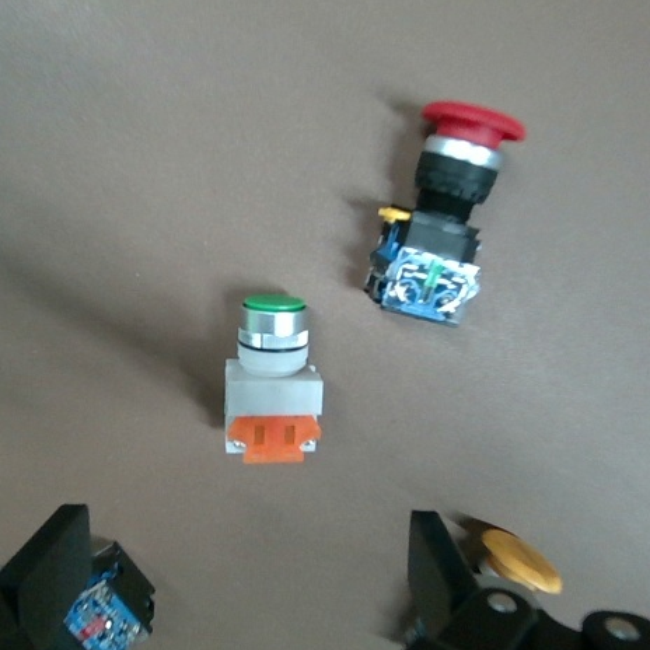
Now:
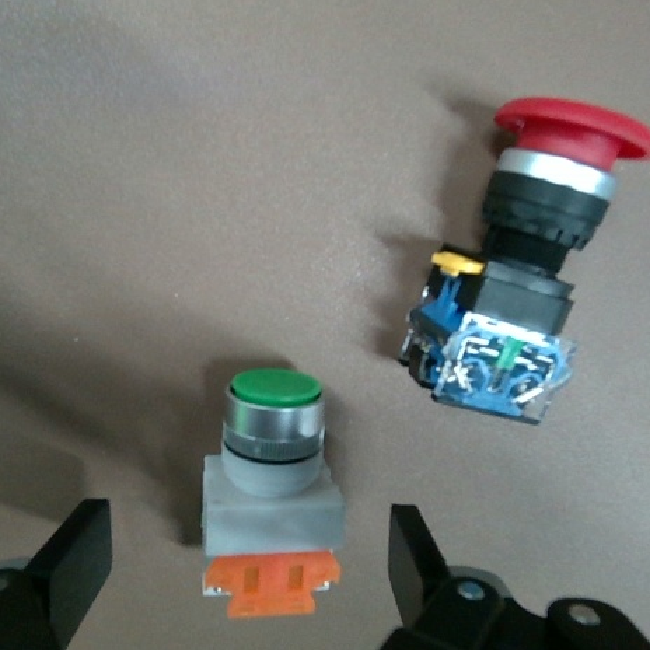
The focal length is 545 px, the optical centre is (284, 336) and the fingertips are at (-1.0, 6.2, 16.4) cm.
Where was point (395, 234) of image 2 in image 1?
[357, 198]
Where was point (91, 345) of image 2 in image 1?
[146, 279]
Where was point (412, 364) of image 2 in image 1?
[370, 289]
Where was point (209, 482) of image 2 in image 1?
[229, 373]
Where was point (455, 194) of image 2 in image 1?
[400, 169]
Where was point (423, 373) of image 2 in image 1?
[376, 293]
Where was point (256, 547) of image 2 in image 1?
[262, 410]
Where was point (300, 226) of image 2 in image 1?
[290, 194]
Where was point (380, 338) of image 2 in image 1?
[349, 274]
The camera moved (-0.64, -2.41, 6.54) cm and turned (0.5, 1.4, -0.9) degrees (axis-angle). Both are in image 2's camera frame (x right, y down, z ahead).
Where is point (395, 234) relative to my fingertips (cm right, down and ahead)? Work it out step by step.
In image 1: (357, 198)
Lens distortion: small
Corrected for the turn = (357, 198) rotated by (-0.5, -1.4, 0.9) degrees = (345, 205)
Parallax in x = 345 - 395 = -50 px
Pixels from centre = 345 - 284 = 61 px
Depth = (focal length * move right - pixels from centre * move ahead) / parallax = (545 * (-0.64) - 61 * 6.54) / (-50) = (-348.8 - 398.94) / (-50) = -747.74 / (-50) = 15.0 cm
Right of the camera = (x - centre x) * depth / focal length = (395 - 284) * 15.0 / 545 = 3.1 cm
Down from the camera = (y - centre y) * depth / focal length = (234 - 336) * 15.0 / 545 = -2.8 cm
From the fingertips = (right, down, depth) - fingertips = (3.1, -2.8, 15.0) - (-1.0, 6.2, 16.4) = (4.1, -9.0, -1.4) cm
Is that point where the fingertips would close? no
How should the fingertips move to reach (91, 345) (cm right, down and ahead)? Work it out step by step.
In image 1: (146, 279)
Lens distortion: small
Corrected for the turn = (146, 279) rotated by (-0.5, -1.4, 0.9) degrees = (133, 281)
Parallax in y = 281 - 345 = -64 px
Pixels from centre = 281 - 336 = -55 px
Depth = (focal length * move down - pixels from centre * move ahead) / parallax = (545 * (-2.41) - (-55) * 6.54) / (-64) = (-1313.45 - (-359.7)) / (-64) = -953.75 / (-64) = 14.9 cm
Right of the camera = (x - centre x) * depth / focal length = (91 - 284) * 14.9 / 545 = -5.3 cm
Down from the camera = (y - centre y) * depth / focal length = (345 - 336) * 14.9 / 545 = 0.2 cm
From the fingertips = (right, down, depth) - fingertips = (-5.3, 0.2, 14.9) - (-1.0, 6.2, 16.4) = (-4.3, -6.0, -1.5) cm
Is that point where the fingertips would close? no
